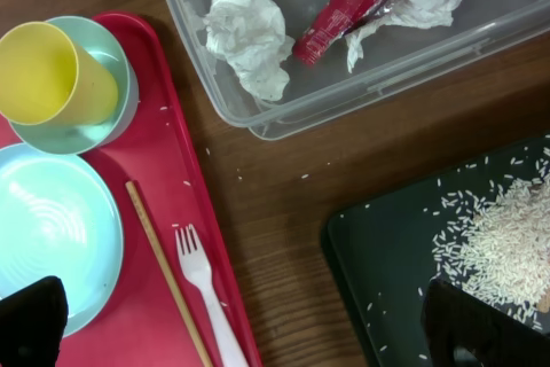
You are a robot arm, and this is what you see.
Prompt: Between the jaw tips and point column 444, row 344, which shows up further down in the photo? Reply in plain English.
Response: Point column 444, row 344 is further down in the photo.

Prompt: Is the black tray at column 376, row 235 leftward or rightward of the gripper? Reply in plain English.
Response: To reach the black tray at column 376, row 235, the hand has to go right.

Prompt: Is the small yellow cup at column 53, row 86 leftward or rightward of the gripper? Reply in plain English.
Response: To reach the small yellow cup at column 53, row 86, the hand has to go left.

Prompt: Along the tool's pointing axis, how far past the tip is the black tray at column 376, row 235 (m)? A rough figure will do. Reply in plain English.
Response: The remaining forward travel before the fingers are even with the black tray at column 376, row 235 is 0.19 meters.

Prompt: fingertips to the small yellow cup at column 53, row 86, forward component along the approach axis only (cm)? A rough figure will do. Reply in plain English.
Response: The gripper's remaining advance to be level with the small yellow cup at column 53, row 86 is 24 centimeters.

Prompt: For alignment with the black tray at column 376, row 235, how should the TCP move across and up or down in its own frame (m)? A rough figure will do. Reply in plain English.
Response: Aligning the claw with the black tray at column 376, row 235 in gripper coordinates takes 0.11 meters right and 0.12 meters down.

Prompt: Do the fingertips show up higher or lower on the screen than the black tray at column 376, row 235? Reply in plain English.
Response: The fingertips are lower in the photo.

